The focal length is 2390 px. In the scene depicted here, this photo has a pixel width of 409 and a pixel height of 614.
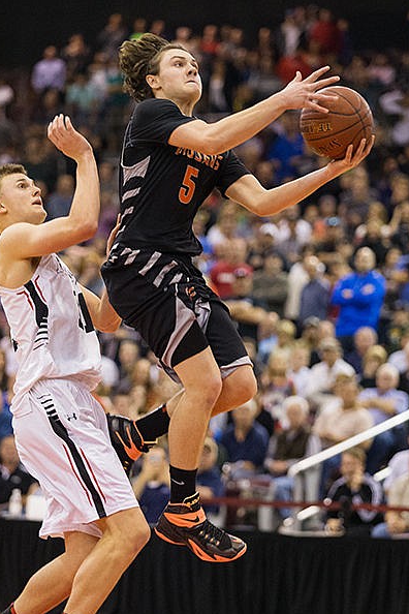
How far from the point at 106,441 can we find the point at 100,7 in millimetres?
28382

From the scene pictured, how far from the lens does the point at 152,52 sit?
999 centimetres

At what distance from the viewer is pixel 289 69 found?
30864 mm

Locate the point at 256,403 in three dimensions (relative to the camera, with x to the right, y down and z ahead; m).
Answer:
(0.44, 0.82, 20.30)

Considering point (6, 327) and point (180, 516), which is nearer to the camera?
point (180, 516)

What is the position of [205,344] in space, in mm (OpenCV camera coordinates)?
(2, 151, 9571)

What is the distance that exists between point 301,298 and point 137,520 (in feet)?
48.8

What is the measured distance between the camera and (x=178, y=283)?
31.5 ft

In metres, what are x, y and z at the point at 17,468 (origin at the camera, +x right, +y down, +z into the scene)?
(-1.55, 1.34, 19.74)

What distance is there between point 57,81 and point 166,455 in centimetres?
1587

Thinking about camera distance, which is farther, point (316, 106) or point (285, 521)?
point (285, 521)

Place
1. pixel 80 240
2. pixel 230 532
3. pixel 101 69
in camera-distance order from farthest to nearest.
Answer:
pixel 101 69, pixel 230 532, pixel 80 240

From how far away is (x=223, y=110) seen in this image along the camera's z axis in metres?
31.0

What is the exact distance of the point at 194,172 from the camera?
973 centimetres

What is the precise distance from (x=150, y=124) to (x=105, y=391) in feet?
38.7

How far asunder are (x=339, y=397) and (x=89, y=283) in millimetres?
5078

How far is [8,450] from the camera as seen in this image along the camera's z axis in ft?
64.7

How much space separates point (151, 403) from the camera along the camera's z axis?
2020 centimetres

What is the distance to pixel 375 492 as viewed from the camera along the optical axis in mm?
18012

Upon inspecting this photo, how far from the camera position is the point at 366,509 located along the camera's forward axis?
56.2 feet

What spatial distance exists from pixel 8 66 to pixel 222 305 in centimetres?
2817

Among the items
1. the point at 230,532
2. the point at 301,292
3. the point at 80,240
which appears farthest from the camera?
the point at 301,292
